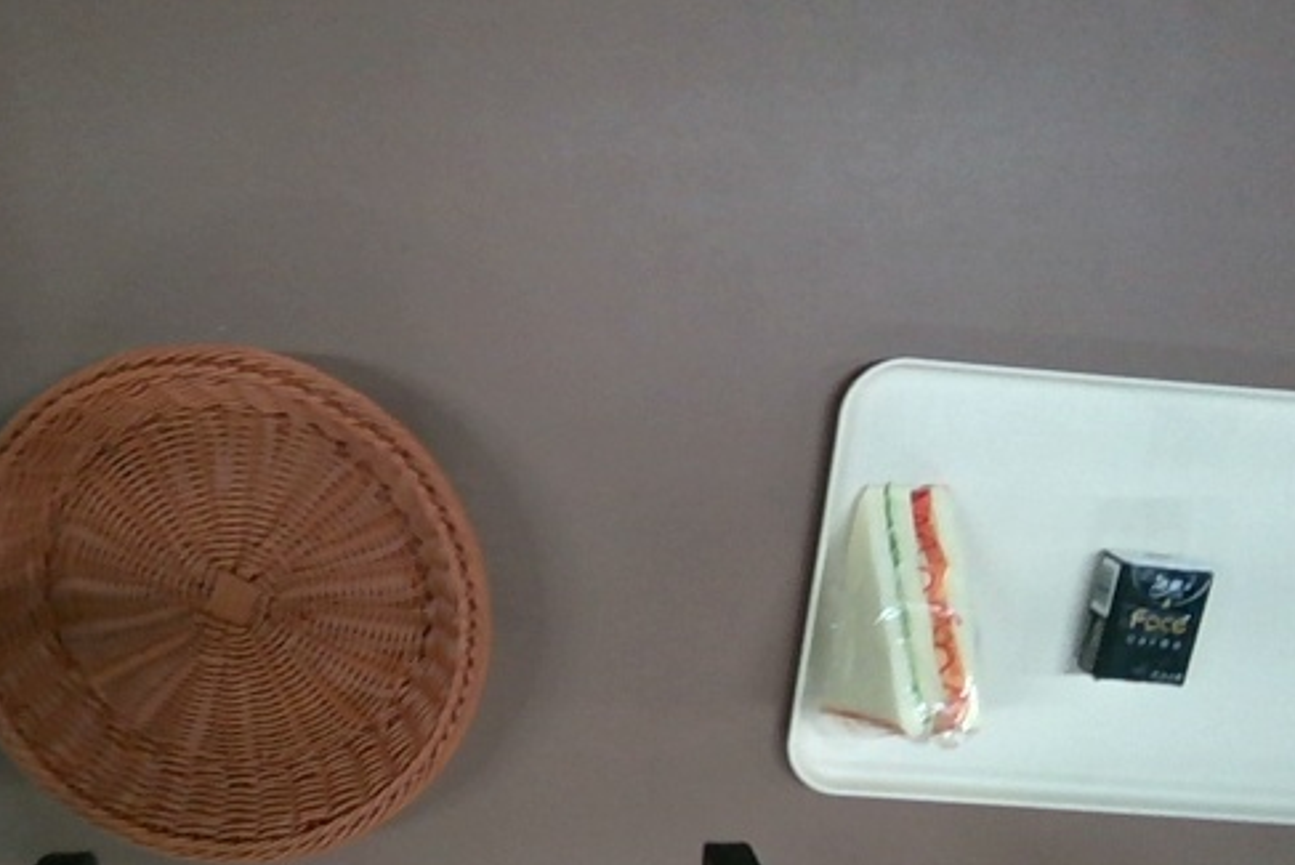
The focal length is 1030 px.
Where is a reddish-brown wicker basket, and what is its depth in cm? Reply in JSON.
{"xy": [211, 600], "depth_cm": 58.9}
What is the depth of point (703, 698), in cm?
62.5
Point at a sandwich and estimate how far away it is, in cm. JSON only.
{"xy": [902, 616], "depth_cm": 56.6}
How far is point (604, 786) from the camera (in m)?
0.639
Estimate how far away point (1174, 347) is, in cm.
57.1
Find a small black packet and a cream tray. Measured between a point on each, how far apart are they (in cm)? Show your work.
Small black packet: at (1147, 616), depth ≈ 58.2 cm
Cream tray: at (1275, 440), depth ≈ 58.4 cm
Difference in the image plane ≈ 12.4 cm
Depth difference = 58.4 - 58.2 = 0.2 cm
Straight-line distance = sqrt(difference in the image plane^2 + depth difference^2) = sqrt(12.4^2 + 0.2^2) = 12.4 cm
